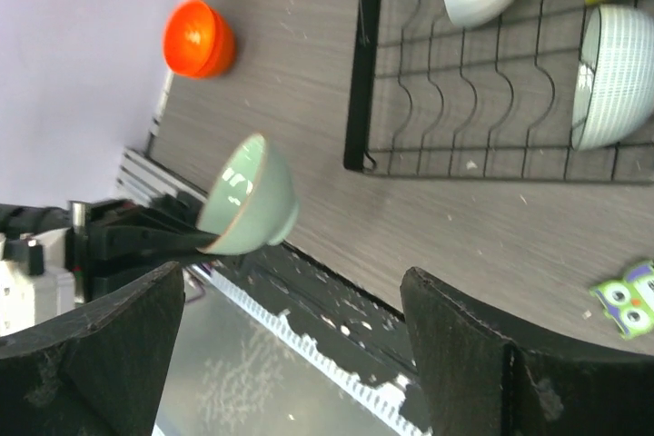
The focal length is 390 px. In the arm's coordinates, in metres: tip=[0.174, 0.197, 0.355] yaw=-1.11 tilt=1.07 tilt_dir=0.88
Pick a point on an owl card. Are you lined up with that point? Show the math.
Owl card: at (645, 300)
Where the gripper would land, going straight down: (482, 254)
Gap right in the image ~ 0.133 m
Gap up in the image ~ -0.038 m
Image right, in the arm's axes = (cos(yaw), sin(yaw)) = (cos(-1.11), sin(-1.11)) = (0.445, -0.896)
Image up, in the arm's axes = (-sin(yaw), cos(yaw)) = (0.896, 0.445)
Move = gap right * image right + gap up * image up = 0.133 * (0.445, -0.896) + (-0.038) * (0.896, 0.445) = (0.025, -0.136) m
New position = tip + move = (0.174, 0.197) + (0.025, -0.136) = (0.199, 0.061) m
Distance to move = sqrt(0.025**2 + (-0.136)**2) = 0.138 m
Lined up (within 0.02 m)? 0.138 >= 0.02, so no
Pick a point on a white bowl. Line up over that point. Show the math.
White bowl: at (634, 67)
Where the gripper would land, going straight down: (482, 254)
Gap right in the image ~ 0.124 m
Gap up in the image ~ 0.134 m
Image right, in the arm's axes = (cos(yaw), sin(yaw)) = (cos(-1.11), sin(-1.11)) = (0.445, -0.896)
Image up, in the arm's axes = (-sin(yaw), cos(yaw)) = (0.896, 0.445)
Move = gap right * image right + gap up * image up = 0.124 * (0.445, -0.896) + 0.134 * (0.896, 0.445) = (0.175, -0.051) m
New position = tip + move = (0.174, 0.197) + (0.175, -0.051) = (0.349, 0.146) m
Distance to move = sqrt(0.175**2 + (-0.051)**2) = 0.182 m
Already lined up (within 0.02 m)? 0.182 >= 0.02, so no
